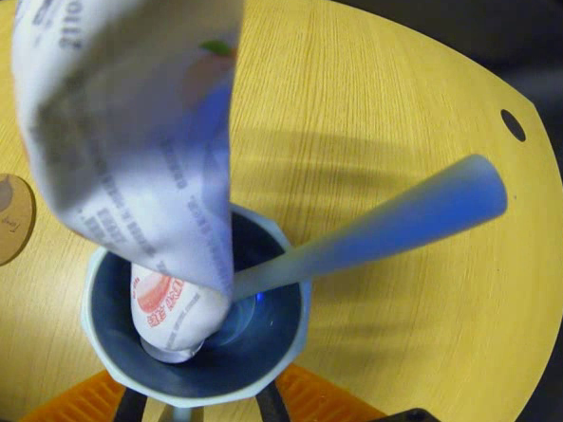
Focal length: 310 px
Q1. Could you figure out which of the pale blue-grey cup located at column 121, row 360 and the spot at pixel column 255, row 190 is farther away? Answer in a sentence.
A1. Of the pale blue-grey cup located at column 121, row 360 and the spot at pixel column 255, row 190, the camera is farther from the spot at pixel column 255, row 190.

Q2. Estimate depth: the wooden desktop located at column 397, row 356. Answer in a sentence.
A2. Along the camera's viewing axis, the wooden desktop located at column 397, row 356 is 17.8 cm out.

Q3. Along the viewing direction, how far away is the spot at pixel column 273, row 394? Answer in a sentence.
A3. The distance from the camera to the spot at pixel column 273, row 394 is 9.6 cm.

Q4. The spot at pixel column 216, row 406 vs the spot at pixel column 291, row 147, which is nearer the lens? Answer in a sentence.
A4. Out of the spot at pixel column 216, row 406 and the spot at pixel column 291, row 147, closest to the camera is the spot at pixel column 216, row 406.

